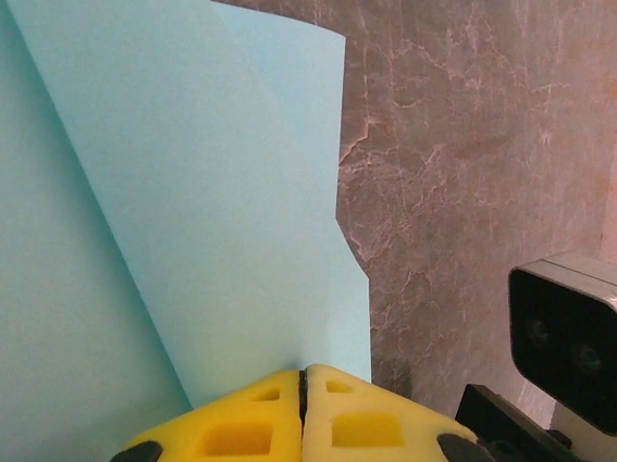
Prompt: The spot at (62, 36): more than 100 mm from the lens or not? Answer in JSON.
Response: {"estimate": false}

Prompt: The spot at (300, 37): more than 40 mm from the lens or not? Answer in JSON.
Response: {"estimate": true}

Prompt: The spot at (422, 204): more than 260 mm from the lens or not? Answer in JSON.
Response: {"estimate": false}

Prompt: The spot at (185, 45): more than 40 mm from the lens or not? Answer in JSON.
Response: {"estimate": true}

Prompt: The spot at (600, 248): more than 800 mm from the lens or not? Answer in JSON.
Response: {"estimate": false}

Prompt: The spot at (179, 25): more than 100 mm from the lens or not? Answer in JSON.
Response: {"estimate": false}

